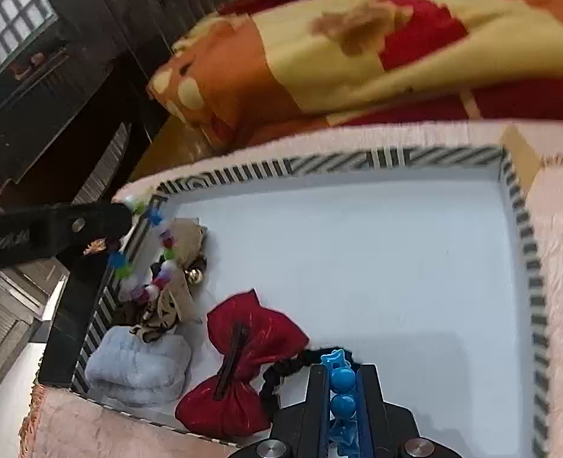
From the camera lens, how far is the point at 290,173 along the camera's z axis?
0.319 meters

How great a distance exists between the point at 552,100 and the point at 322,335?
0.947ft

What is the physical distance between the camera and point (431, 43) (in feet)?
0.920

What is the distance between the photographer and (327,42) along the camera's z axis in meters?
0.300

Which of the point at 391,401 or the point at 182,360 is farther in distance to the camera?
the point at 182,360

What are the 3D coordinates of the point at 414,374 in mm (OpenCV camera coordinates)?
(76, 84, 192)

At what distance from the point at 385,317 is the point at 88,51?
0.746 metres

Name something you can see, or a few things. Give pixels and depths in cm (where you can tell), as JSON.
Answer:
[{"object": "pale blue scrunchie", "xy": [136, 367], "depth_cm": 23.4}, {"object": "tray", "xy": [420, 287], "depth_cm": 22.7}, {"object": "red bow", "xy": [241, 367], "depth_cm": 22.2}, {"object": "blue bead bracelet", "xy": [339, 388]}, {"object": "black scrunchie", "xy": [286, 373], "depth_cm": 21.5}]

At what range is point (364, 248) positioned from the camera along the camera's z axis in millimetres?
264

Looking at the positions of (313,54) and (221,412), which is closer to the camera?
(221,412)

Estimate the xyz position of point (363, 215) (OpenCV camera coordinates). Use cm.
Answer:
(6.4, -1.1, 28.4)

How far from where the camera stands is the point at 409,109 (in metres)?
0.319

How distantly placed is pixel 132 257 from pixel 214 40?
261 mm

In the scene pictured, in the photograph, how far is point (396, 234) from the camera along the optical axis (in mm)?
261

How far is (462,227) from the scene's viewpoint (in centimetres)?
24.4

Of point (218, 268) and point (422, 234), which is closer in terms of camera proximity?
point (422, 234)

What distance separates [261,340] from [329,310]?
1.98 inches

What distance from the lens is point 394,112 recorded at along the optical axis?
12.70 inches
